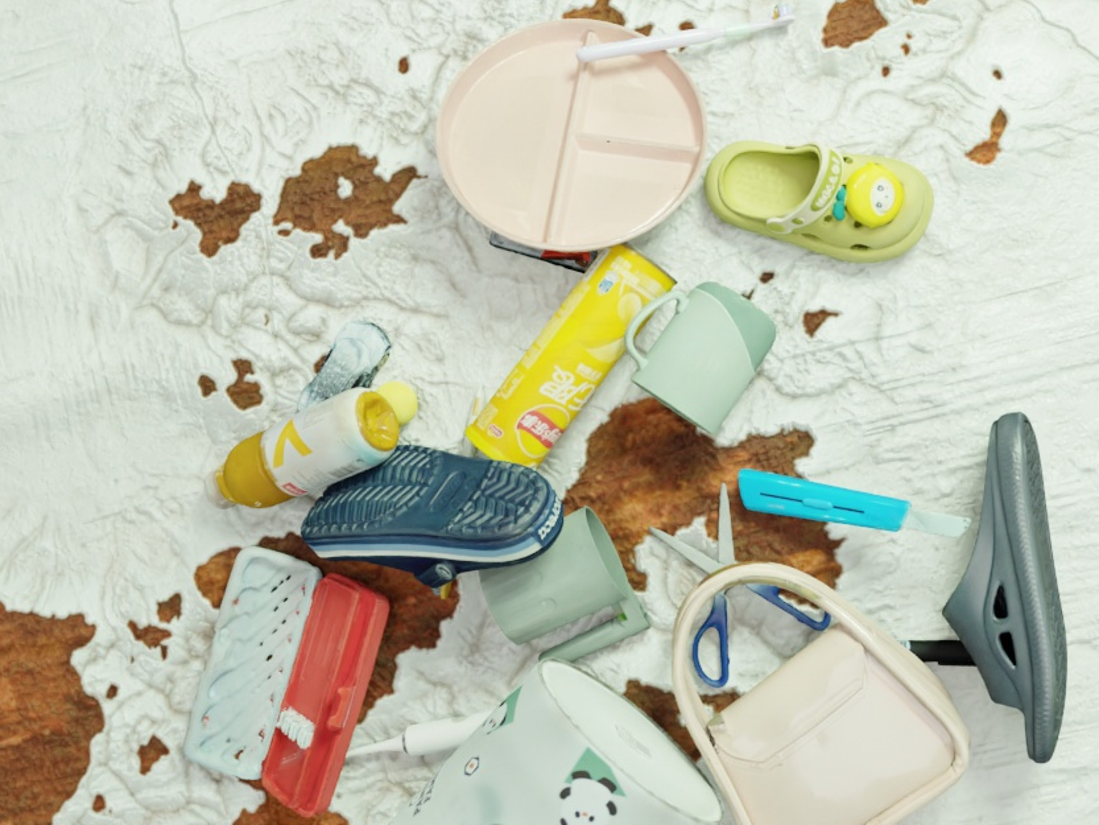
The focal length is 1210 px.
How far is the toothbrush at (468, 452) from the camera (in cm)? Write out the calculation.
Edge pixels: (479, 385), (445, 599)
True span across the line of sight: about 19.0 cm
Span in the image = sqrt((479 - 445)^2 + (599 - 385)^2) = 217 px
Distance from the camera = focal length * true span / span in the image = 1210 * 19.0 / 217 = 105.9 cm
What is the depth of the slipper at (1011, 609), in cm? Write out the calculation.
Edge pixels: (998, 418), (1047, 762)
True span across the line of sight: about 27.5 cm
Span in the image = sqrt((1047 - 998)^2 + (762 - 418)^2) = 347 px
Distance from the camera = focal length * true span / span in the image = 1210 * 27.5 / 347 = 95.9 cm
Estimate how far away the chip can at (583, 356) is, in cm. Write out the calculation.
Edge pixels: (645, 258), (492, 459)
True span across the line of sight: about 21.3 cm
Span in the image = sqrt((645 - 492)^2 + (459 - 258)^2) = 253 px
Distance from the camera = focal length * true span / span in the image = 1210 * 21.3 / 253 = 101.9 cm
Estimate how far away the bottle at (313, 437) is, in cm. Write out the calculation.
Edge pixels: (213, 498), (416, 399)
True span across the line of sight: about 19.4 cm
Span in the image = sqrt((416 - 213)^2 + (498 - 399)^2) = 226 px
Distance from the camera = focal length * true span / span in the image = 1210 * 19.4 / 226 = 103.9 cm
